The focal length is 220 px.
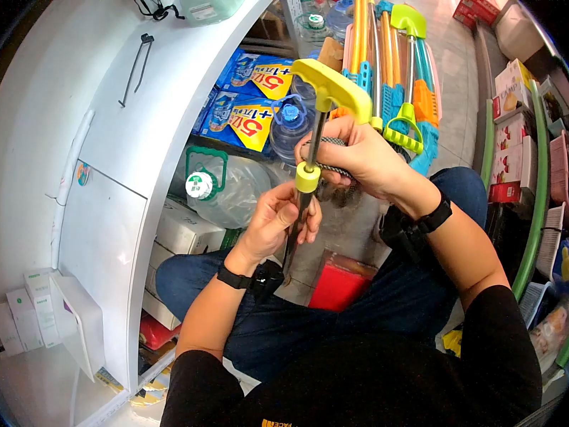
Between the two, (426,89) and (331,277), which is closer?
(426,89)

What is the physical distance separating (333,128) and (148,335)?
0.850 metres

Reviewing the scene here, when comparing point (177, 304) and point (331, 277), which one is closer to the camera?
point (177, 304)

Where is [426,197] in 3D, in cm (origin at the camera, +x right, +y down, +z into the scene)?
(16.6, -2.2, 21.7)

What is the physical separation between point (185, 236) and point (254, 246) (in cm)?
36.2

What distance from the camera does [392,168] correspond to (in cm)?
21.1

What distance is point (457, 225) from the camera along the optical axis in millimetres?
221

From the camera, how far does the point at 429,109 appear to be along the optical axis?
0.337 m

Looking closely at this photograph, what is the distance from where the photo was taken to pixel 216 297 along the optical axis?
12.94 inches

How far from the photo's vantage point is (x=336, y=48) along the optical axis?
1.598 feet

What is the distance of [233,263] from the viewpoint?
33.8cm

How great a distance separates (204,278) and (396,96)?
53.6cm

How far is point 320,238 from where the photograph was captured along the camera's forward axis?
2.890ft

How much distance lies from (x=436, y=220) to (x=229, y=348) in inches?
18.75

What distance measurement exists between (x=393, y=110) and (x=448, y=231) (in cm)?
24.7

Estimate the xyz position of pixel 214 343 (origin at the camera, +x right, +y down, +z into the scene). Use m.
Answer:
(-0.123, 0.227, 0.322)

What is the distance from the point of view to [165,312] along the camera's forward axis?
603mm

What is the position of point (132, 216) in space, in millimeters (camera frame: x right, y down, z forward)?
(-325, 1, 390)

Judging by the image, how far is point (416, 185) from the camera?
215 millimetres

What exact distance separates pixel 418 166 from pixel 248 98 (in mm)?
684
